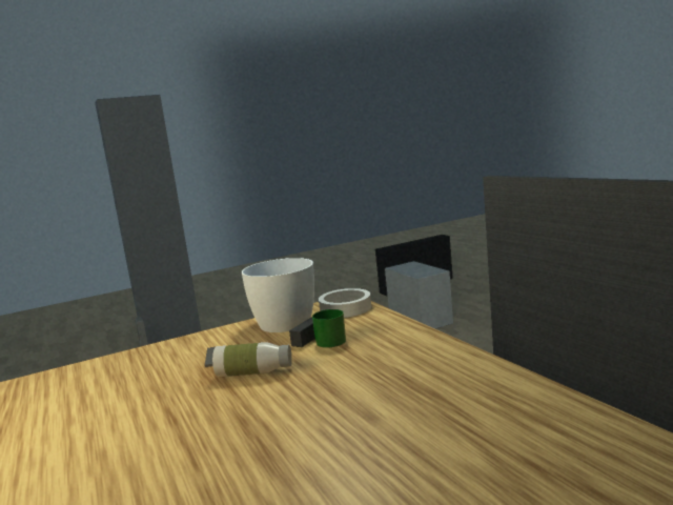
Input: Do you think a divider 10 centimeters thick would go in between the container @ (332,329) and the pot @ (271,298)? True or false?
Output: False.
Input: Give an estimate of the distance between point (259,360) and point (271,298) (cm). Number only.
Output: 17
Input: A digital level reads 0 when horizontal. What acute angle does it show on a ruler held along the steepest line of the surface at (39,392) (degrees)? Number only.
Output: 0
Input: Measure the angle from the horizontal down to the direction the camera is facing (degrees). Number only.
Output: 12
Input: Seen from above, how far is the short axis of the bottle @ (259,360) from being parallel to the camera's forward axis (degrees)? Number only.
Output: 4
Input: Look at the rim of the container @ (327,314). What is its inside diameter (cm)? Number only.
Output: 5
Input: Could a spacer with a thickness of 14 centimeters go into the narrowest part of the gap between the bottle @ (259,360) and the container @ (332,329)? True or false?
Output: False.
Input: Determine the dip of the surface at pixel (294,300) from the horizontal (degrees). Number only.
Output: 82
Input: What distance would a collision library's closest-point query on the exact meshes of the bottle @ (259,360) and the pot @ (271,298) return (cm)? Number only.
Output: 12
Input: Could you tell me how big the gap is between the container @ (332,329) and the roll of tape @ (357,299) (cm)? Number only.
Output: 9
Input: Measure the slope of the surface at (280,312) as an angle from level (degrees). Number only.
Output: 78
